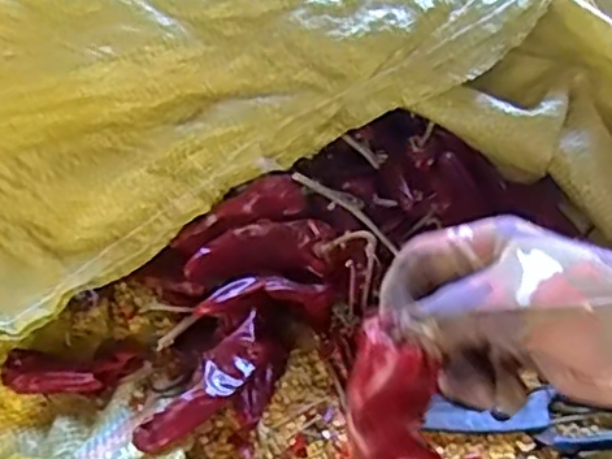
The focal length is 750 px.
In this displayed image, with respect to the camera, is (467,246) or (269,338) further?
(269,338)

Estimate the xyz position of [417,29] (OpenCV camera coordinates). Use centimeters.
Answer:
(6.6, -11.9, 44.1)

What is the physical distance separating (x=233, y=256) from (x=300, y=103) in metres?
0.10

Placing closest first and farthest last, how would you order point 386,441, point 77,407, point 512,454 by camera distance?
point 386,441 < point 512,454 < point 77,407

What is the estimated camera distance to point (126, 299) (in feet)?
1.66

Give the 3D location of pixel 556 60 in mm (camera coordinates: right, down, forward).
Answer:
(171, -115, 503)

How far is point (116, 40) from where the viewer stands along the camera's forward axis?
1.530 ft

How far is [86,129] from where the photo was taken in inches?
19.31

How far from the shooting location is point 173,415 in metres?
0.38

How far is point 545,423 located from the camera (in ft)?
1.33

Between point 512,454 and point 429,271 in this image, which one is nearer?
point 429,271

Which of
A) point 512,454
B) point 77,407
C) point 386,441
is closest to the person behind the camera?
point 386,441

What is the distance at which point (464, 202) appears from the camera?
0.49 m

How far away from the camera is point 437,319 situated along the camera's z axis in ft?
0.96

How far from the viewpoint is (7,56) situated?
483mm

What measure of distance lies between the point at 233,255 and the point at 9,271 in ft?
0.47

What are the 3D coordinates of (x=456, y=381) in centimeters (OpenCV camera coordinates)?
(6.4, 6.4, 31.2)

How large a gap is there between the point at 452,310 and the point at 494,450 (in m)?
0.14

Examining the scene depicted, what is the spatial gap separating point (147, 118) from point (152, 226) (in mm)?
69

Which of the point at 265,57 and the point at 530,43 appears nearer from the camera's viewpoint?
the point at 265,57

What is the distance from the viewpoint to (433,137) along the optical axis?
480 mm

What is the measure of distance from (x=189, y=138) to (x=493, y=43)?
193 millimetres

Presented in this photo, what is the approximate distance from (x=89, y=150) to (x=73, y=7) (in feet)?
0.29
